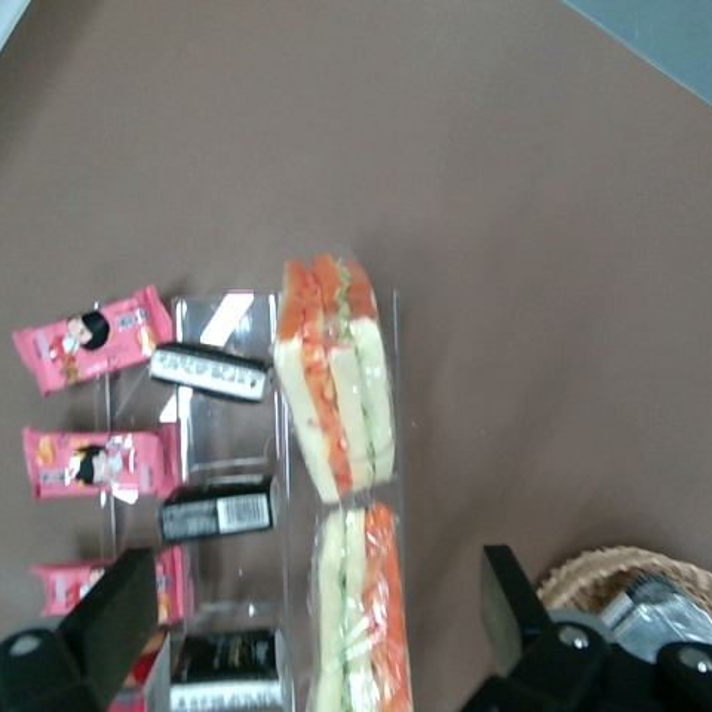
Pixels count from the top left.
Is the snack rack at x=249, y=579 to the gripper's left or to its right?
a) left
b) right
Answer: a
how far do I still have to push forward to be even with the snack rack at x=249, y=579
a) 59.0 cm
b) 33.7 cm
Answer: b
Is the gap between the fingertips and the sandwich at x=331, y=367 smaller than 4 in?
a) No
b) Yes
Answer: a
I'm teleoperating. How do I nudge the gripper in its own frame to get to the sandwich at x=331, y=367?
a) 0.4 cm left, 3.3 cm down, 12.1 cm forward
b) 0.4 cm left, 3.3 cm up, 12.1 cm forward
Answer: b
